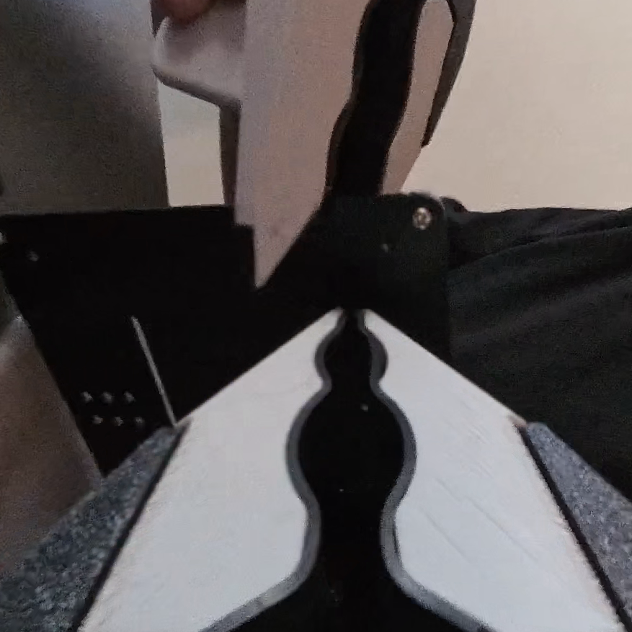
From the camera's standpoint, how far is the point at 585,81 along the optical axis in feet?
5.150

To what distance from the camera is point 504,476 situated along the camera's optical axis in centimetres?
8.1

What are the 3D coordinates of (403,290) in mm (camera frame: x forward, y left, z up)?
(148, -24, 5)

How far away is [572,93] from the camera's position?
62.11 inches

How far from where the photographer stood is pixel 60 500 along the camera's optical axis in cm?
19.6

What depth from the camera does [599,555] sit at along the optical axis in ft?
0.223

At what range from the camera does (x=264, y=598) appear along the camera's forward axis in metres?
0.066

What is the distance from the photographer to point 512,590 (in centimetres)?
6.5

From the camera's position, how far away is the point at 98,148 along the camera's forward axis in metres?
0.259

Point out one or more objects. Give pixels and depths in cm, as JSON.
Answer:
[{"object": "flat black plate", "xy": [119, 313], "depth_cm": 17.9}]

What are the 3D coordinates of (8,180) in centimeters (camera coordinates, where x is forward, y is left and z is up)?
(19.1, 9.2, 3.9)

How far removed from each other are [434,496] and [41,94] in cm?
20.2
